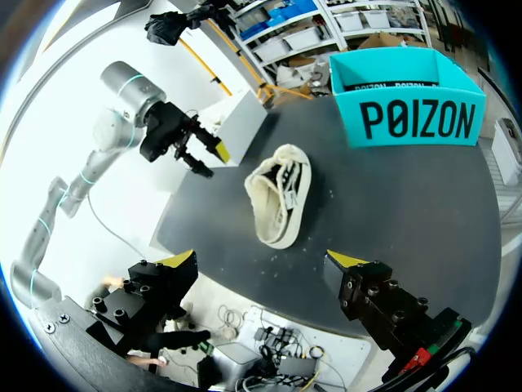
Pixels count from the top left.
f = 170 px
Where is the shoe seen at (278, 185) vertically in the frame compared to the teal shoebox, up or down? Down.
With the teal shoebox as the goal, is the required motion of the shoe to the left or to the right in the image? Right.
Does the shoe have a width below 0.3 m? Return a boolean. True
